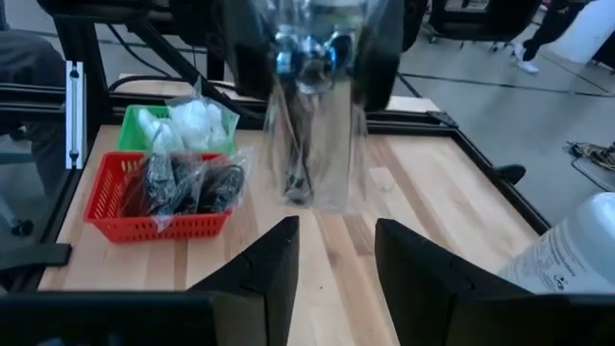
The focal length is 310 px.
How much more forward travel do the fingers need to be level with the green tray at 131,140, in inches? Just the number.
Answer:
13.2
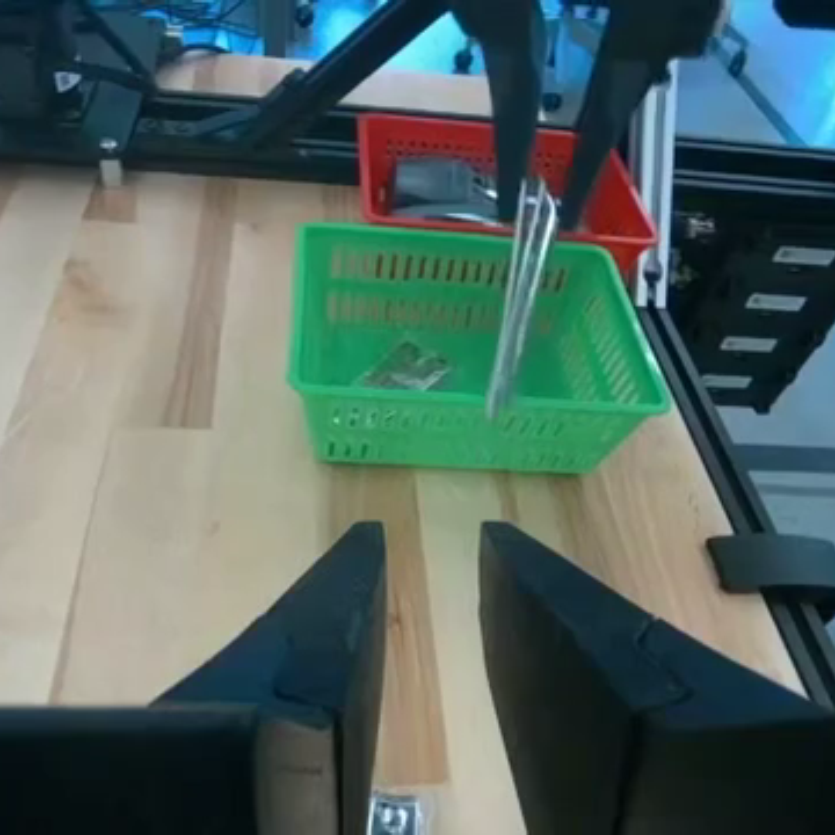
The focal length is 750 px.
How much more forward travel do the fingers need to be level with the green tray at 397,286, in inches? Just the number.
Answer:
11.0
